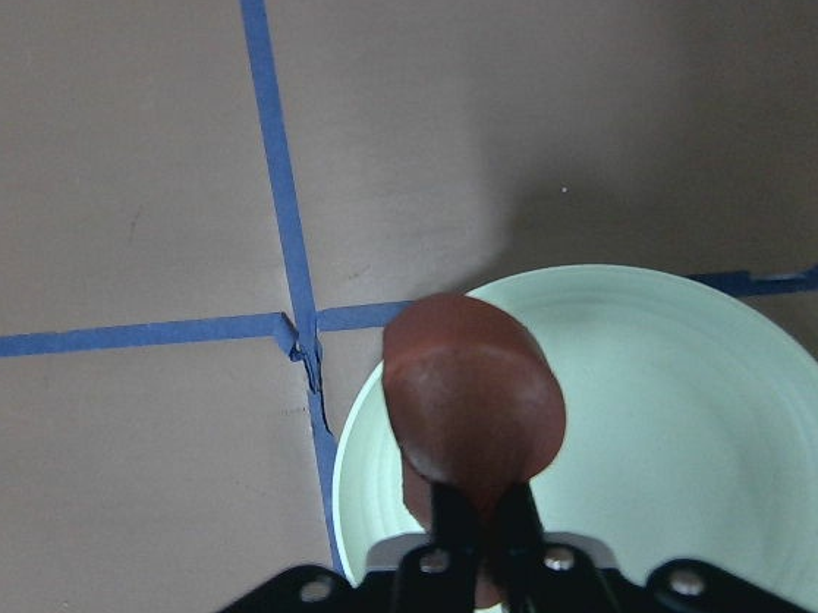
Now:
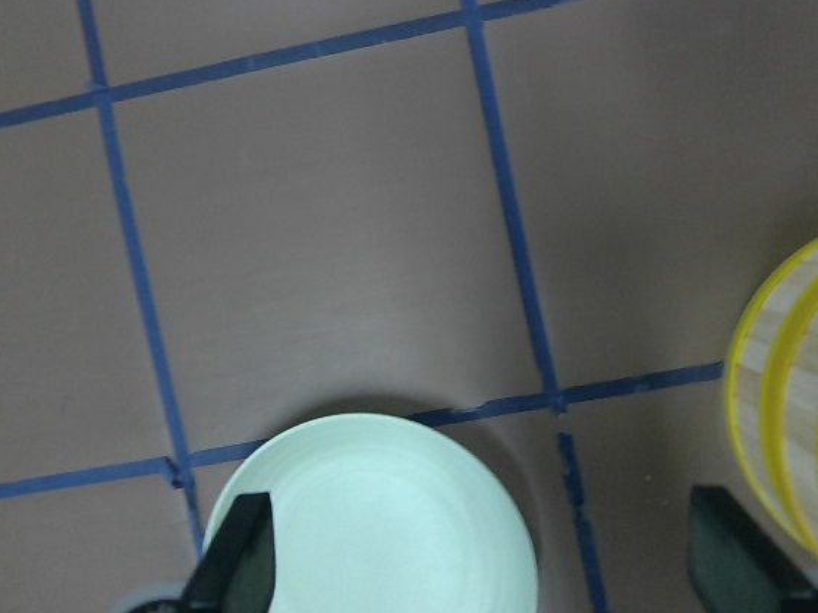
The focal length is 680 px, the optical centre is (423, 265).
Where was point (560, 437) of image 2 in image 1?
out of view
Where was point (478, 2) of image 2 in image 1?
out of view
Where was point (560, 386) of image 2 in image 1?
out of view
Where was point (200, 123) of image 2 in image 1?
out of view
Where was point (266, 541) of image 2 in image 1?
on the gripper
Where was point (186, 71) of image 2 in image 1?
out of view
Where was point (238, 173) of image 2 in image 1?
out of view
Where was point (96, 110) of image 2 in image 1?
out of view
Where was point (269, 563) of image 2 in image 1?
on the gripper
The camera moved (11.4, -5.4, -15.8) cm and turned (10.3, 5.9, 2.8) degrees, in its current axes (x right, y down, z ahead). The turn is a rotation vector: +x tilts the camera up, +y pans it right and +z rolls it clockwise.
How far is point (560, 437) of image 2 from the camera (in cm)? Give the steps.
Match in image 1: out of view, so can't triangulate
Estimated depth ≈ 41.3 cm
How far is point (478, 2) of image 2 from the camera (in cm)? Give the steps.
Match in image 1: out of view, so can't triangulate
Estimated depth ≈ 41.7 cm
